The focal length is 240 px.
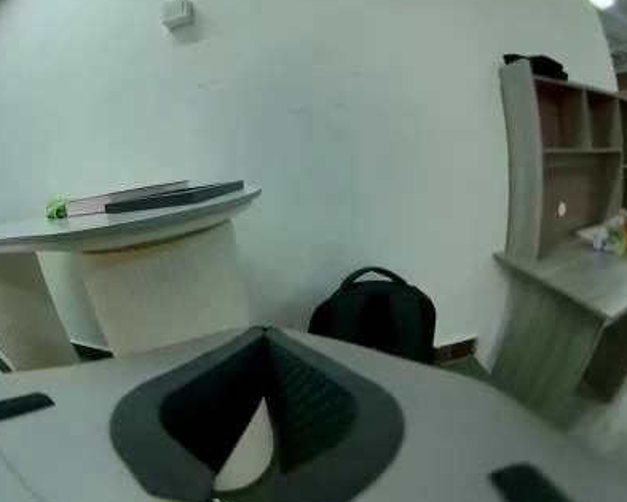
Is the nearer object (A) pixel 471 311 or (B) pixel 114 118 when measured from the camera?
(B) pixel 114 118

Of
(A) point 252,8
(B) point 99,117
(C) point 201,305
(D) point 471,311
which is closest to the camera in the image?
(C) point 201,305

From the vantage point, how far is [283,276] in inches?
28.89

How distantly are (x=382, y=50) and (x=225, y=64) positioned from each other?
44.4 centimetres

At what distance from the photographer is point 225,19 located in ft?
1.549

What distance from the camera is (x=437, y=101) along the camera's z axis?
59.6 cm

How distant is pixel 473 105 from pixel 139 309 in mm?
939

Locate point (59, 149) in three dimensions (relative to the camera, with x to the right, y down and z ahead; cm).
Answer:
(-92.1, -35.0, 53.8)

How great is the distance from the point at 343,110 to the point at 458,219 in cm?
47.2

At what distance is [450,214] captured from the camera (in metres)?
0.706

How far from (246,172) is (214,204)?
0.427m

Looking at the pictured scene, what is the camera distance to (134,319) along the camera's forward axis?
0.279 m

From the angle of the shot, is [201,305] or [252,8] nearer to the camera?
[201,305]

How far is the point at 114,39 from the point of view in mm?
436

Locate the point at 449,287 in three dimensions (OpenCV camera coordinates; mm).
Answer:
(449, 128, 786)

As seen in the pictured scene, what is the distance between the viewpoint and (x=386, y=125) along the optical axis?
611mm

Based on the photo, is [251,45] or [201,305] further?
[251,45]

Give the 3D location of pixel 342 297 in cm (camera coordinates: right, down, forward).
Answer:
(6.6, 10.5, 56.4)

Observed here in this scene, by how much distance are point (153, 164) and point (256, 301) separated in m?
0.539

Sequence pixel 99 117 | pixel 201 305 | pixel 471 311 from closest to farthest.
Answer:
pixel 201 305, pixel 99 117, pixel 471 311

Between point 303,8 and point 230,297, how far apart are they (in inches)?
30.14

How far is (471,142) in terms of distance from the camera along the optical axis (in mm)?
640

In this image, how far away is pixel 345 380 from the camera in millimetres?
74
